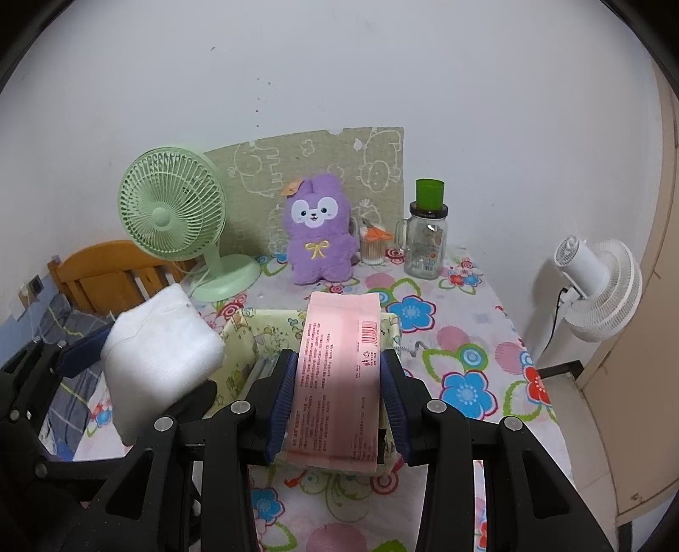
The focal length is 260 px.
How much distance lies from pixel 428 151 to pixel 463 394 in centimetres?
46.5

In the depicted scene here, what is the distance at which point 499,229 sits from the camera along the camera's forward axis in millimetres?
554

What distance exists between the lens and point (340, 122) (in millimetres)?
451

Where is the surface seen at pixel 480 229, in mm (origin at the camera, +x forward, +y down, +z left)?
(562, -149, -350)

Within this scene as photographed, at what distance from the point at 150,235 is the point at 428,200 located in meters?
0.485

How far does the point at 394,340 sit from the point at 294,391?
0.519 ft

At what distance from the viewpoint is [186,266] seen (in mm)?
625

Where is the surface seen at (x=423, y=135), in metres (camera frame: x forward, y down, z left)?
(0.453, -0.322, -0.178)

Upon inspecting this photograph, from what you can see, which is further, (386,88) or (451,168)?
(451,168)

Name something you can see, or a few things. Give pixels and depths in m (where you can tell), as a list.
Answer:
- pink wrapped pack (335, 403): 0.106 m
- pale yellow-green fabric basket (254, 327): 0.314 m
- green desk fan (169, 212): 0.340 m
- purple plush toy (321, 237): 0.476 m
- white fan (602, 289)

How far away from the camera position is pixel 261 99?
1.381 ft

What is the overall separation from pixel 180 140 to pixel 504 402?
0.793m

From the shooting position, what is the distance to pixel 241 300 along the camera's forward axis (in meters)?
0.491

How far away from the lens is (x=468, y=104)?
0.396m

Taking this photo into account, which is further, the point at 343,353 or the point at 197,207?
the point at 197,207

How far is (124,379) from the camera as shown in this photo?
3.39 inches

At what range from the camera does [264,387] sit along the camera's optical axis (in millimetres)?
89

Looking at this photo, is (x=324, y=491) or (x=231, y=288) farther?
(x=231, y=288)
